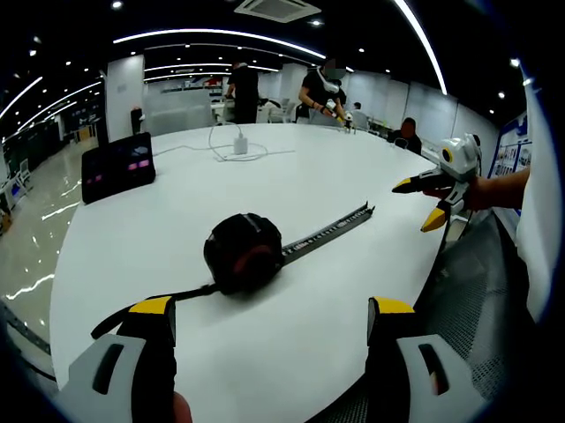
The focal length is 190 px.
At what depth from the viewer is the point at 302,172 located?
0.520 meters

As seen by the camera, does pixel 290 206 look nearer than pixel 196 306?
No

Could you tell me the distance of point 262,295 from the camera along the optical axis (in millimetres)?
211

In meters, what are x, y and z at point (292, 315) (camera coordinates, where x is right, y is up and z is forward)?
(0.017, -0.118, 0.193)

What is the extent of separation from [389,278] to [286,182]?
0.316 metres

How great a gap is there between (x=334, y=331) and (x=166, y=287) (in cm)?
21.1

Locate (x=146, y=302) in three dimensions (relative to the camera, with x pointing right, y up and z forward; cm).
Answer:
(-7.5, -5.1, 7.8)

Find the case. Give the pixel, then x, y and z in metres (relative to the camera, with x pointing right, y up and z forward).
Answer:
(244, 251), at (-0.030, -0.035, 0.167)

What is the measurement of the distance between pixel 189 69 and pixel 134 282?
7190 millimetres

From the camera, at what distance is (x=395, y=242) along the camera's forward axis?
0.306 m

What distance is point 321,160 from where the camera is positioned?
0.629 m

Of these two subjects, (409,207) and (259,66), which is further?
(259,66)

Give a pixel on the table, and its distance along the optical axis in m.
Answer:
(309, 167), 0.556 m

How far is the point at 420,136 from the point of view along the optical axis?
4160 mm

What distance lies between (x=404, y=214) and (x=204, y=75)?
283.36 inches

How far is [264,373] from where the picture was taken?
0.135 meters

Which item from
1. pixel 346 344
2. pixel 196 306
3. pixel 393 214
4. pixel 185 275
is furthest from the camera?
pixel 393 214

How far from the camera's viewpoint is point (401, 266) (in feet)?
0.846

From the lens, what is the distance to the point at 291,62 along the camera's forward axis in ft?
16.037
